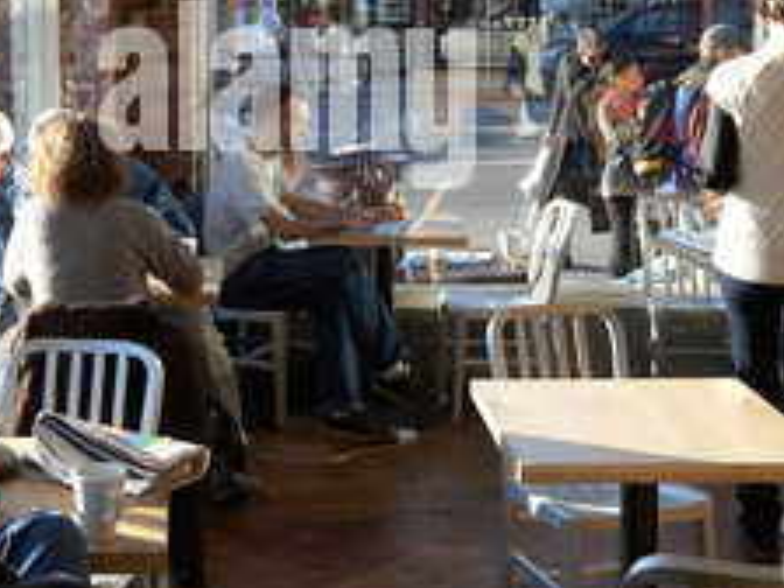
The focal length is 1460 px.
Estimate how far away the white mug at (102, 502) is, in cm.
239.6
